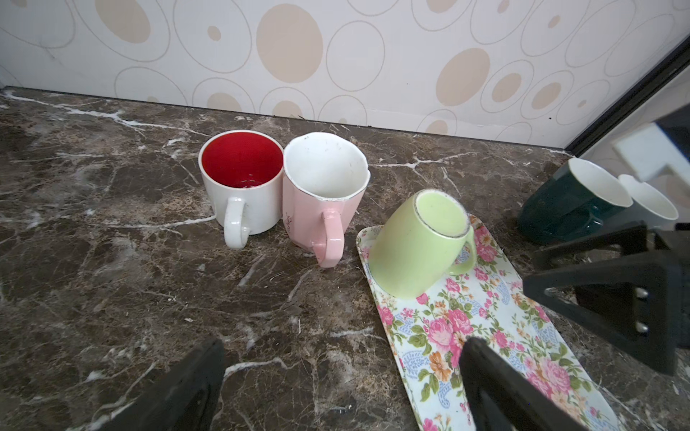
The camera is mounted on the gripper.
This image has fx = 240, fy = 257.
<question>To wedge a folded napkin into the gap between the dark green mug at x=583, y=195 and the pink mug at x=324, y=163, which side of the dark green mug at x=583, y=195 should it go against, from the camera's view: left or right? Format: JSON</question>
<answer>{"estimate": "left"}</answer>
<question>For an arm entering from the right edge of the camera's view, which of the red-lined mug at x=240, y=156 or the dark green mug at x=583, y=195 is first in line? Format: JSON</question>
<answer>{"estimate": "the dark green mug"}</answer>
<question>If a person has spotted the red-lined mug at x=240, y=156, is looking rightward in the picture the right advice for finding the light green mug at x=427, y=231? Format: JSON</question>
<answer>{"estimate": "yes"}</answer>
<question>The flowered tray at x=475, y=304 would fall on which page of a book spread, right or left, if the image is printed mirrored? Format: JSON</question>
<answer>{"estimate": "left"}</answer>
